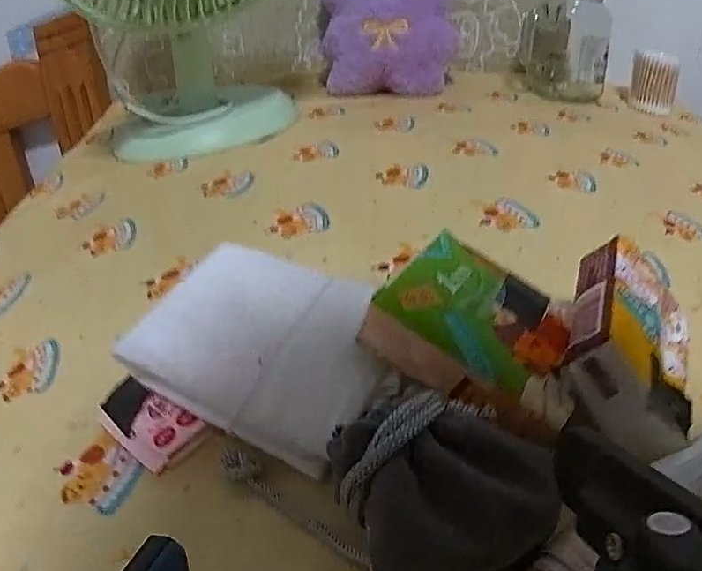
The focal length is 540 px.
How far is the surface at (267, 290) located from the surface at (637, 400)? Spell it out. Thirteen centimetres.
What depth does the camera see the surface at (287, 422) at? Spell it out. Sixteen centimetres.
What's the depth to the surface at (655, 476)? Spell it out. Eight centimetres.
If you measured straight from the surface at (456, 487) to the surface at (655, 476) with a ruler, what would you get? Spell it out. Five centimetres.
